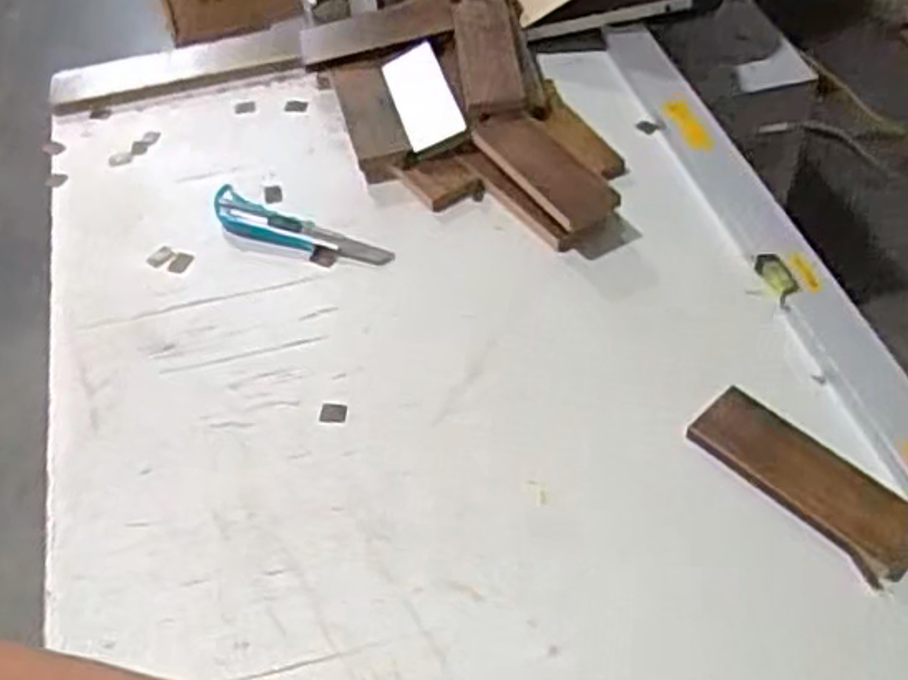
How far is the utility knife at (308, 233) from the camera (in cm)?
96.0
